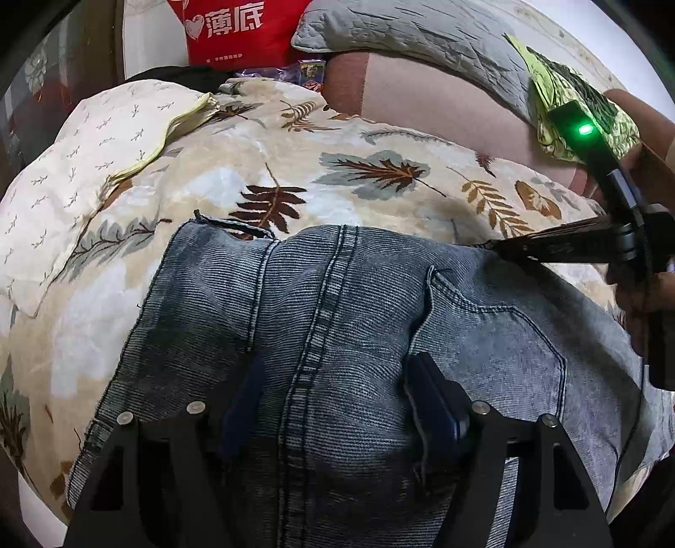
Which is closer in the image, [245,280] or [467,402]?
[467,402]

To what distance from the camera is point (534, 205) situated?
321 millimetres

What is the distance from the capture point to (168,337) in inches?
3.95

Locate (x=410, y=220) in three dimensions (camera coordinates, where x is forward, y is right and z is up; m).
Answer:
(0.218, 0.065, 0.061)

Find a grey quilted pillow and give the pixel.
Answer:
(401, 33)

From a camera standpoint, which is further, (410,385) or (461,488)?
(410,385)

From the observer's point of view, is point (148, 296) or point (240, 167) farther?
point (240, 167)

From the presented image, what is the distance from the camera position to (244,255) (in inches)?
4.94

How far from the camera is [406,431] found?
0.290 ft

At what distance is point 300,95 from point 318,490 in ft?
1.94

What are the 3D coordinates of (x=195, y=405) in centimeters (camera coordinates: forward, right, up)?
(6.8, -4.5, -3.7)

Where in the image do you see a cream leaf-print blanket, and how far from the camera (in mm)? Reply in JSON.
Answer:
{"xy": [295, 168], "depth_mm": 256}

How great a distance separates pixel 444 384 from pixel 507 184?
42.4cm

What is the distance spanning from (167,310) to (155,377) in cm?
3.4

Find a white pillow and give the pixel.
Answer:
(85, 168)

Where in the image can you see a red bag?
(236, 30)

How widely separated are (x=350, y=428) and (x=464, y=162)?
43.8 centimetres

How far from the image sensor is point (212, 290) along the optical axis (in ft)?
0.37

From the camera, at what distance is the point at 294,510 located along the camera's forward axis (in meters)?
0.07

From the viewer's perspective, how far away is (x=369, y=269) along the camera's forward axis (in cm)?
12.1

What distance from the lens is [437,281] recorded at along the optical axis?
0.13m
